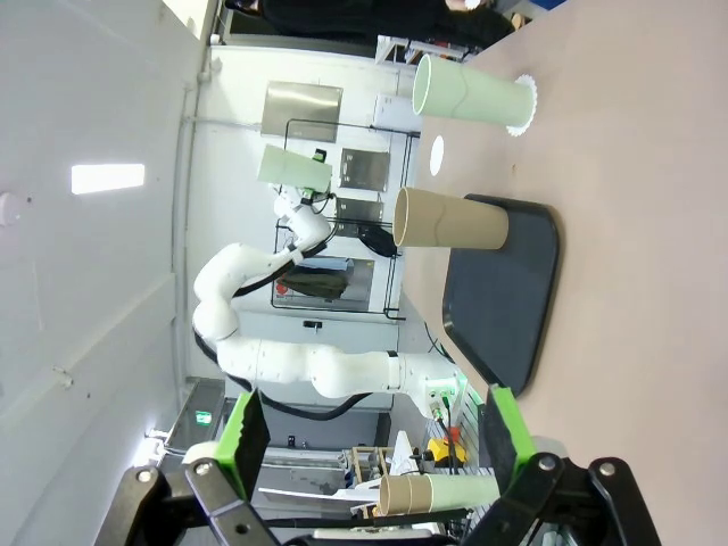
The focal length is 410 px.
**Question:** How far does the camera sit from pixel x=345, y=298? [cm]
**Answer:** 454

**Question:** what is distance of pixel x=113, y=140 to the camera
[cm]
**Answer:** 243

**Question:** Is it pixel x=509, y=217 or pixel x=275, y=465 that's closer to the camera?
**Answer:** pixel x=509, y=217

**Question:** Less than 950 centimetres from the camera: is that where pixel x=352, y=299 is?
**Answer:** yes

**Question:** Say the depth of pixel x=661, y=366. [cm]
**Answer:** 28

